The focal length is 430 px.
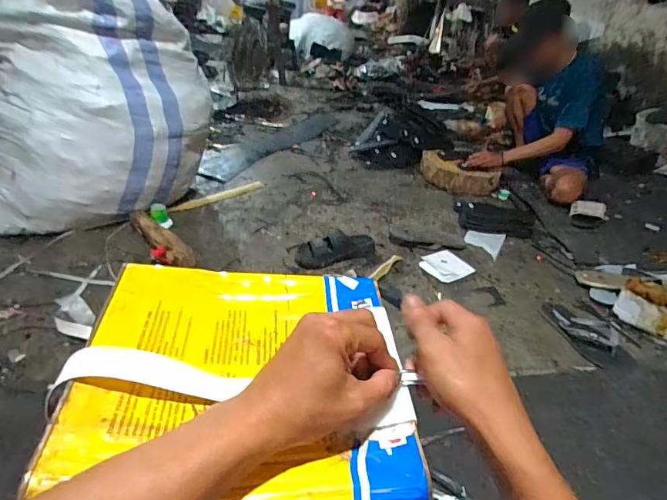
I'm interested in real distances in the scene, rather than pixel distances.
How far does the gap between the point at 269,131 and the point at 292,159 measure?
15.02 inches

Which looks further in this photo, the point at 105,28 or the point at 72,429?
the point at 105,28

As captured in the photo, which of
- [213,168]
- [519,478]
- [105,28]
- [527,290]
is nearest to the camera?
[519,478]

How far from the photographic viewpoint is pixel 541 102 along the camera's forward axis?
5.908ft

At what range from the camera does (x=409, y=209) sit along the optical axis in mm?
1634

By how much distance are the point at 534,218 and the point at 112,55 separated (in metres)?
1.429

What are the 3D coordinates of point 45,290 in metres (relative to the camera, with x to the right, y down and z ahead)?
(-0.706, 0.100, 1.051)

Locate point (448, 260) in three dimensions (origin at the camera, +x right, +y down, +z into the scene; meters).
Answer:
(0.367, 0.034, 1.360)

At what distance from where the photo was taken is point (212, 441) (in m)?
0.259

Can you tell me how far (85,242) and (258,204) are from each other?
0.571m

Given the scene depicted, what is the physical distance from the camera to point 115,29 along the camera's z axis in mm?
1053

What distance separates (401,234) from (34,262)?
43.06 inches

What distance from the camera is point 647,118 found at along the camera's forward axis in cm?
204.8

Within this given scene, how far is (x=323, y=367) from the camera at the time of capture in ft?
0.955

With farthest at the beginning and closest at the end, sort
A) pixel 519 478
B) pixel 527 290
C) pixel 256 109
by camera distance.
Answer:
1. pixel 256 109
2. pixel 527 290
3. pixel 519 478

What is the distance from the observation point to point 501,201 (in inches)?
69.85

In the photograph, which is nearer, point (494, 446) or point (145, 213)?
point (494, 446)

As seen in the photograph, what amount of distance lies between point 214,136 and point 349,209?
2.749ft

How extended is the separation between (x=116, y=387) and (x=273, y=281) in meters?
0.179

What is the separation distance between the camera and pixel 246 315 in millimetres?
415

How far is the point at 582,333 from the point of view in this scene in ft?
3.633

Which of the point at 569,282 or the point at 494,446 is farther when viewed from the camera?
the point at 569,282

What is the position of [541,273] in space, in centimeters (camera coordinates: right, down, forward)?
(65.6, 7.5, 134.2)
